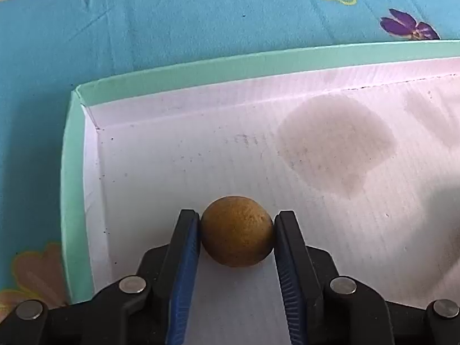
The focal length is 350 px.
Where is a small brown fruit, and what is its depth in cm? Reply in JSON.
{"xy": [237, 228], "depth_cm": 10.8}
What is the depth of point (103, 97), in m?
0.129
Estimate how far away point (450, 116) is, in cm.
17.2
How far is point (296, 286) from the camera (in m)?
0.080
